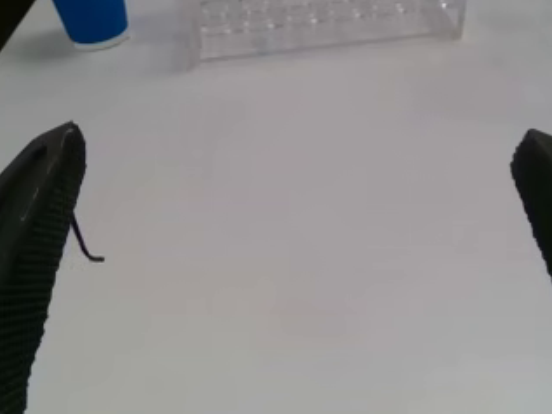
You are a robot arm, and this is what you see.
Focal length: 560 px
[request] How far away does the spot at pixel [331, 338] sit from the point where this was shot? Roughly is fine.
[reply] 0.28 meters
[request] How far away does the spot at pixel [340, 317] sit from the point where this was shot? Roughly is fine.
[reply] 0.29 meters
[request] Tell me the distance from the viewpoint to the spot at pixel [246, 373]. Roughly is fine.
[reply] 0.28 meters
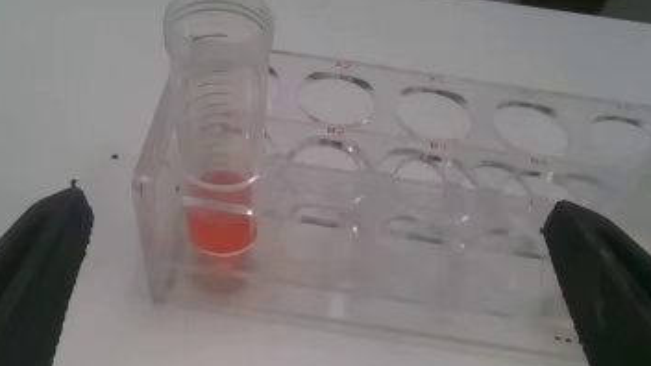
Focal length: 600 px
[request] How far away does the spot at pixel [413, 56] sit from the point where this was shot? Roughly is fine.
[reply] 0.35 meters
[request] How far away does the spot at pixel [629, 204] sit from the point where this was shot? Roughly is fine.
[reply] 0.21 meters
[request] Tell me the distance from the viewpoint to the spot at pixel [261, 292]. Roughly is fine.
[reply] 0.24 meters
